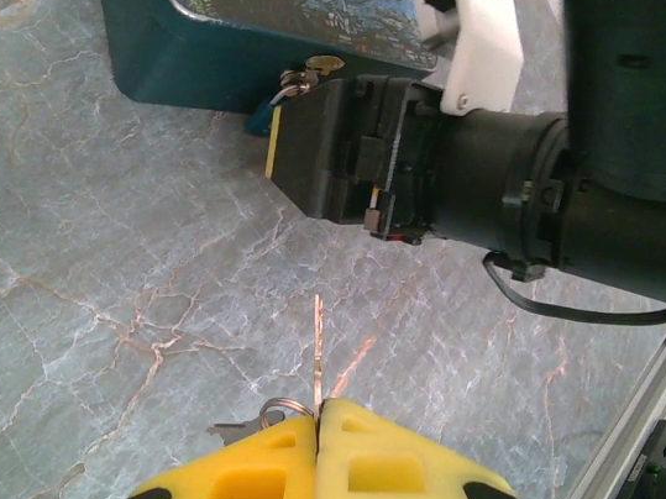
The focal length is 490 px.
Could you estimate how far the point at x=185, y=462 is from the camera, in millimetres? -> 215 millimetres.
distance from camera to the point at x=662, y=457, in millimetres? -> 500 millimetres.
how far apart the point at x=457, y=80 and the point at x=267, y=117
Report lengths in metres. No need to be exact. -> 0.12 metres.
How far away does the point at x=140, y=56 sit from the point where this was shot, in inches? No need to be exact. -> 9 inches.
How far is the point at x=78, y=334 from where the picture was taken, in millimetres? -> 200 millimetres.
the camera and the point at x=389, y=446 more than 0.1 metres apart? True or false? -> False.
